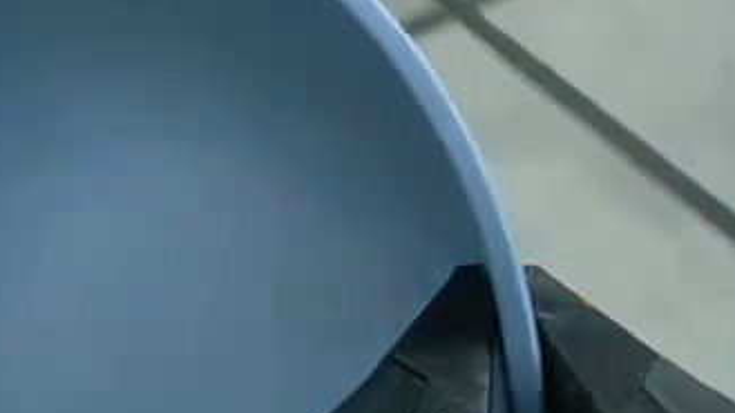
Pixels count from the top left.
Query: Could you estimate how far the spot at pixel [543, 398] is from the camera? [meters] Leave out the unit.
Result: 0.084
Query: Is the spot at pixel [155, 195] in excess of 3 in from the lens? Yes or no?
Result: Yes
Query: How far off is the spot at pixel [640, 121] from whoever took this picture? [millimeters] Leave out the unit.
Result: 1747
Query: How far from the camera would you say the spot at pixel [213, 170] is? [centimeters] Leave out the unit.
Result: 14.1
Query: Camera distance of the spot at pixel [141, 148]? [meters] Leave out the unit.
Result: 0.144
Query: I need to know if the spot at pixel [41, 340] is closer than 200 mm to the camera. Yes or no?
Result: Yes
